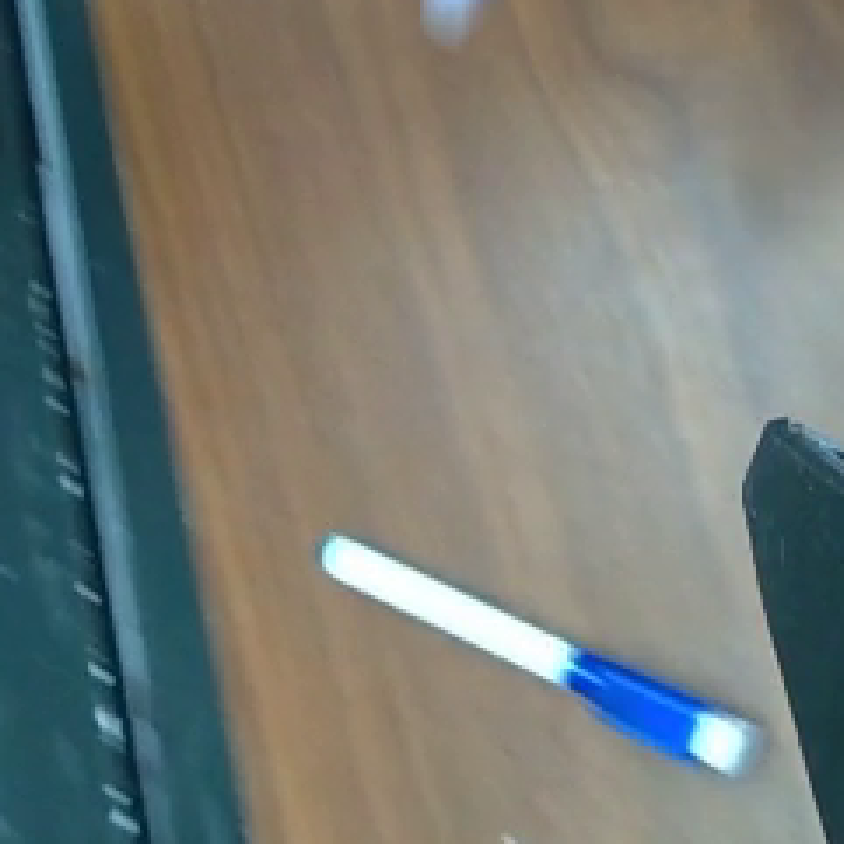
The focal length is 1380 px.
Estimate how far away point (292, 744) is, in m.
0.336
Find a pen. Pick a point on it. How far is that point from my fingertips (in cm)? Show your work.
Where the fingertips would meet: at (351, 457), depth ≈ 14.9 cm
Pen: at (653, 709), depth ≈ 27.6 cm
Ahead = object depth − fingertip depth = 27.6 − 14.9 = 12.7 cm
Right of the fingertips ≈ 5.9 cm
Down from the fingertips ≈ 6.6 cm
Distance = √(ahead² + right² + down²) = √(12.7² + 5.9² + 6.6²) = 15.5 cm
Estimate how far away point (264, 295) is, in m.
0.374
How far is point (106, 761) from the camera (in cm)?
36.5
